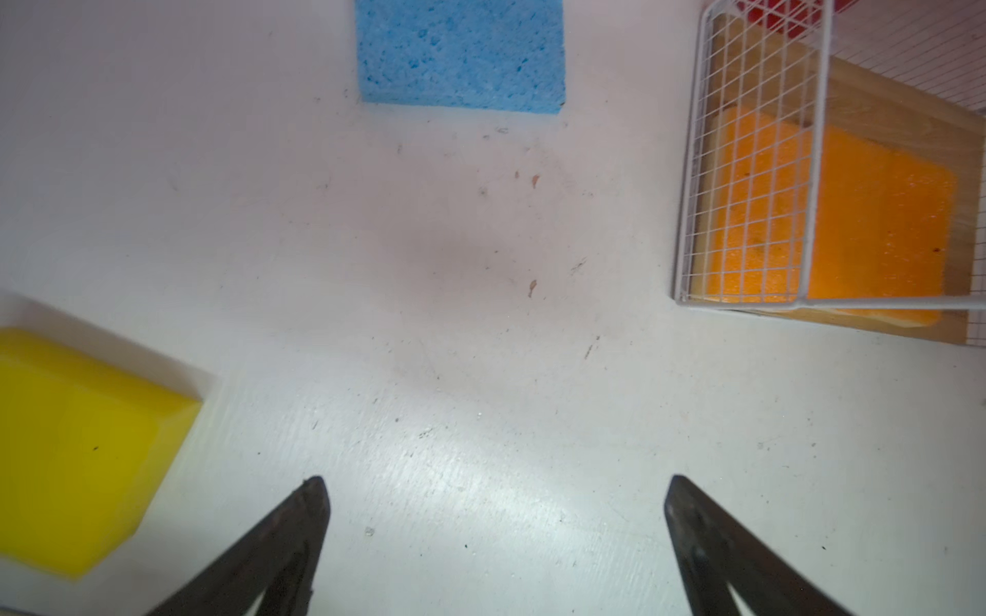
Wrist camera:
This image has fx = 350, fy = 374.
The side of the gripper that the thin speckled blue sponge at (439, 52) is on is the left.
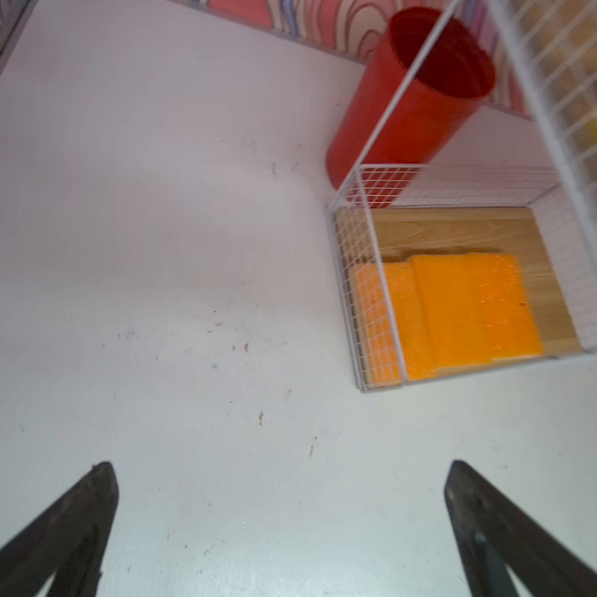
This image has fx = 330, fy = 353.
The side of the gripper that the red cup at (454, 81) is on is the right.
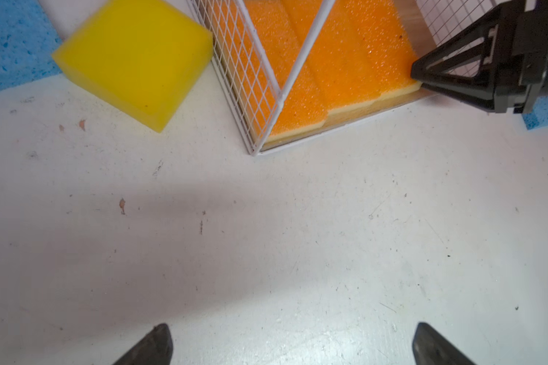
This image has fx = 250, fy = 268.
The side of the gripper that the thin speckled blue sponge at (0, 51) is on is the left.
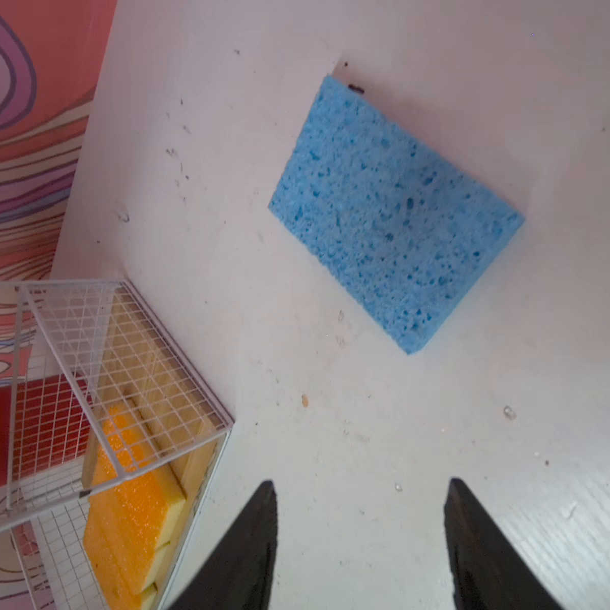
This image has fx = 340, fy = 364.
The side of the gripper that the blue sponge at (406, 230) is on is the right.
